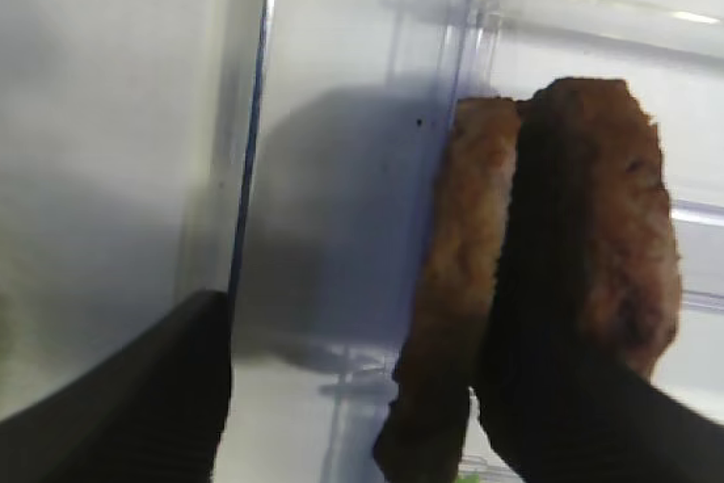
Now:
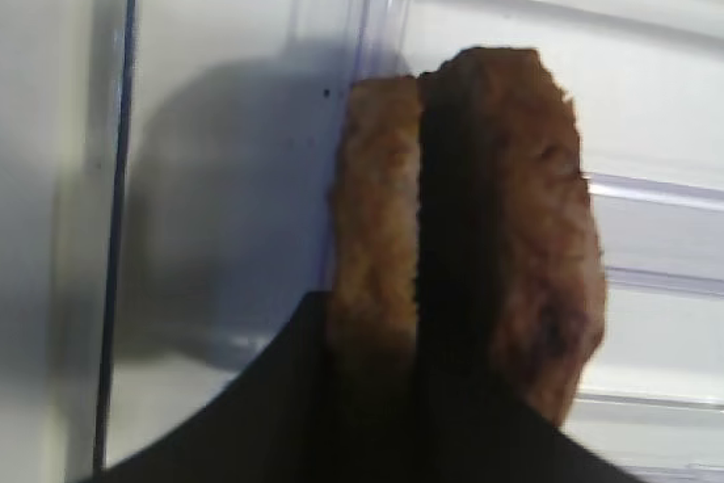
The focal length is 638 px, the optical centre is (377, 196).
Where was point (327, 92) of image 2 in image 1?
[419, 122]
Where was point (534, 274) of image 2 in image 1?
[620, 266]
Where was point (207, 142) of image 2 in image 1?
[314, 165]
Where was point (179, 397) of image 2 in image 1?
[278, 397]
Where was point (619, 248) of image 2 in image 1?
[697, 273]
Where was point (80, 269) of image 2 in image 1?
[201, 275]
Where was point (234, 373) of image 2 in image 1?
[328, 377]
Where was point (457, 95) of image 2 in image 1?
[547, 116]
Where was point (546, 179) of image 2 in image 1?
[631, 189]
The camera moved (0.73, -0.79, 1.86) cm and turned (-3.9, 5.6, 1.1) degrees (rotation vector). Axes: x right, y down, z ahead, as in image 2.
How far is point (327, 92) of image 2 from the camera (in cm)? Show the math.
In image 1: (419, 122)
Lens distortion: small
With the camera's turn undone = (419, 122) rotated by (3.9, -5.6, -1.1) degrees = (355, 77)
Shift in x = 355 - 327 = 28 px
Pixels from centre = 355 - 377 = -22 px
Depth = (focal length × move right - pixels from centre × move ahead) / shift = (638 × 0.73 - (-22) × 1.86) / 28 = (465.74 - (-40.92)) / 28 = 506.66 / 28 = 18.1 cm
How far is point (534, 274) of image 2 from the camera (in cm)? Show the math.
In image 1: (620, 266)
Lens distortion: small
With the camera's turn undone = (620, 266) rotated by (3.9, -5.6, -1.1) degrees = (551, 217)
Shift in y = 217 - 274 = -57 px
Pixels from centre = 217 - 196 = 21 px
Depth = (focal length × move down - pixels from centre × move ahead) / shift = (638 × (-0.79) - 21 × 1.86) / (-57) = (-504.02 - 39.06) / (-57) = -543.08 / (-57) = 9.5 cm
